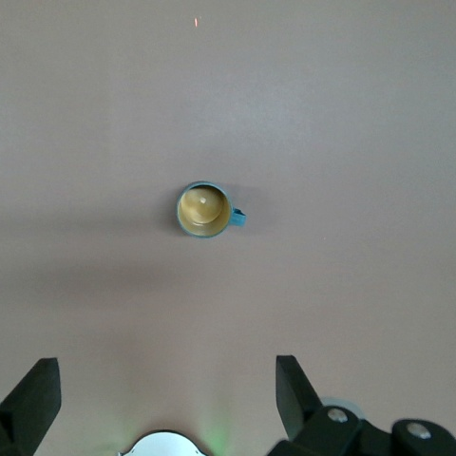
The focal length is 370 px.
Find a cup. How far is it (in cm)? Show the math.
Pixel: (205, 209)
Edges: (185, 189), (221, 231)
Size in pixels = √((221 − 185)² + (231 − 189)²) = 55 px
Actual size ≈ 9.6 cm
Distance = focal length × actual size ÷ size in pixels = 370 × 9.6 ÷ 55 = 64.6 cm
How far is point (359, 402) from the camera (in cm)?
70.0
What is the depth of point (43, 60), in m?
0.590
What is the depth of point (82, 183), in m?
0.628
